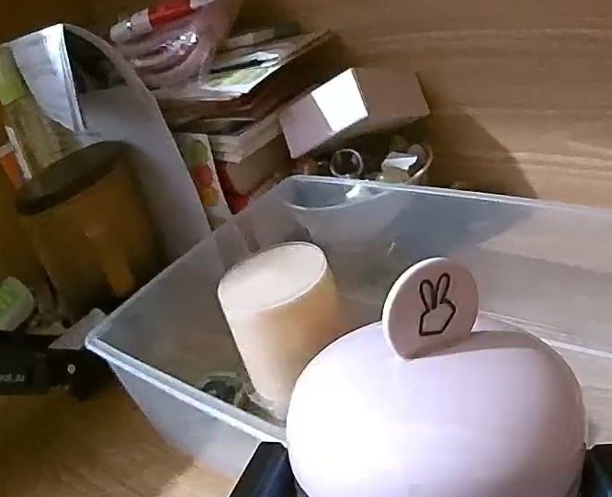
Q: Locate the pink round desktop vacuum with one point. Return JSON.
A: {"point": [435, 432]}
